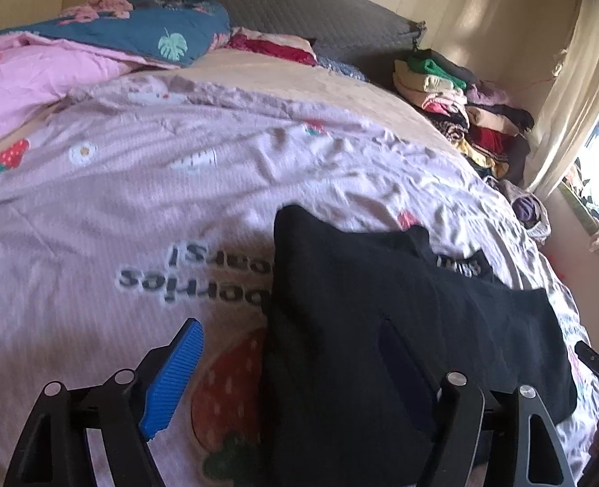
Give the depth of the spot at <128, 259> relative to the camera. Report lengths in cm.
~17.5 cm.

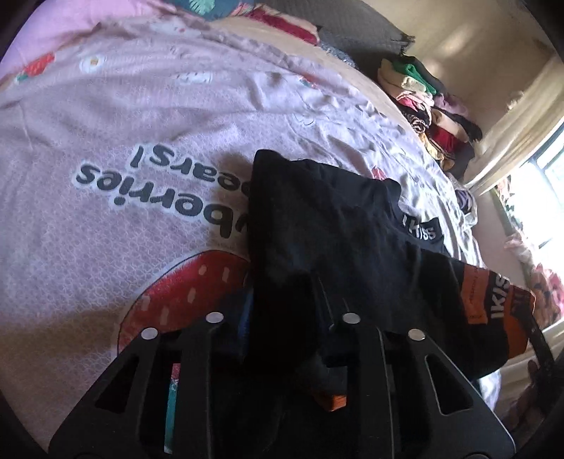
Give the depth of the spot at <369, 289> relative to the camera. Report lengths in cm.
~14.2 cm.

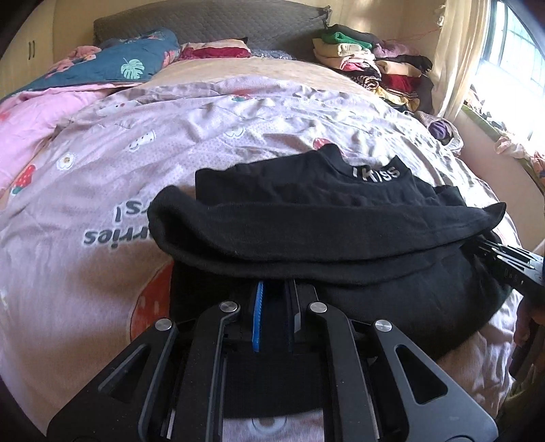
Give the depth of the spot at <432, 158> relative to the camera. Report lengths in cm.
~40.3 cm.

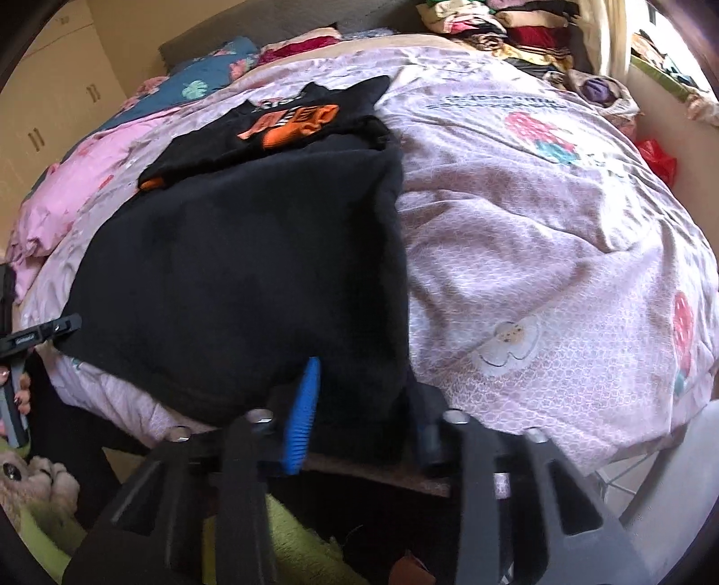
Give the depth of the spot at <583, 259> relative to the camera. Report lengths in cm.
~12.0 cm.

